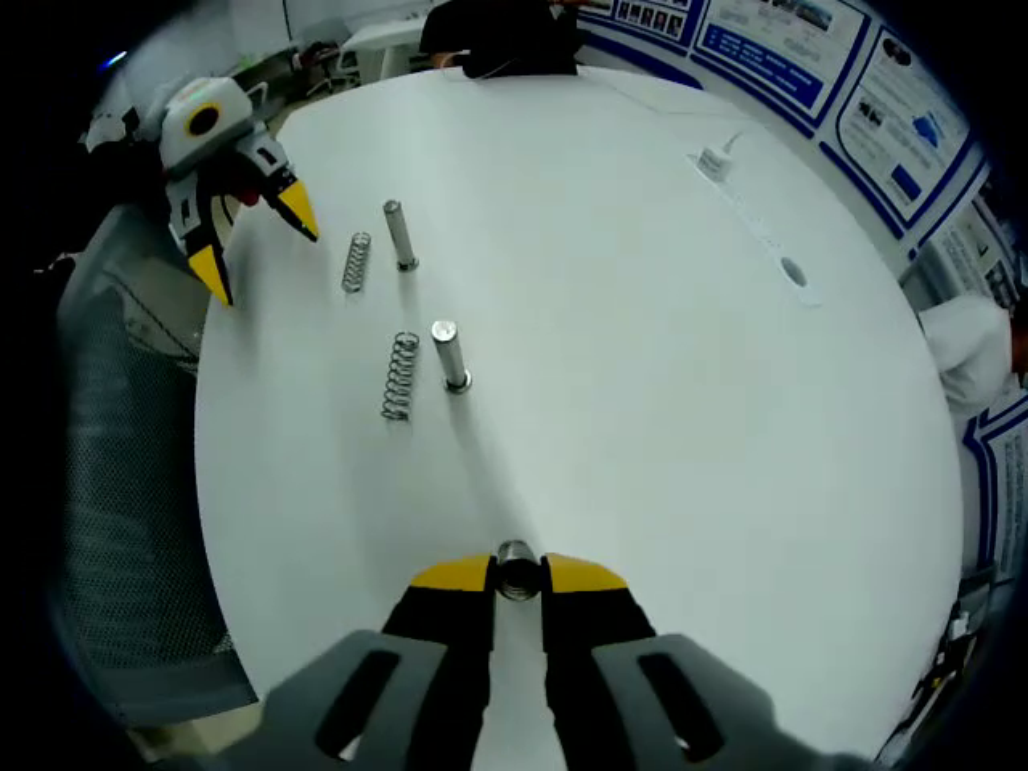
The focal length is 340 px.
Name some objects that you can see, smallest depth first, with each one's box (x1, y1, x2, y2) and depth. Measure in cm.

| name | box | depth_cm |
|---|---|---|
| metal pin | [430, 320, 472, 394] | 14.2 |
| metal spring | [381, 331, 419, 421] | 19.9 |
| metal spring | [342, 231, 371, 294] | 21.4 |
| white plug | [697, 132, 742, 183] | 28.5 |

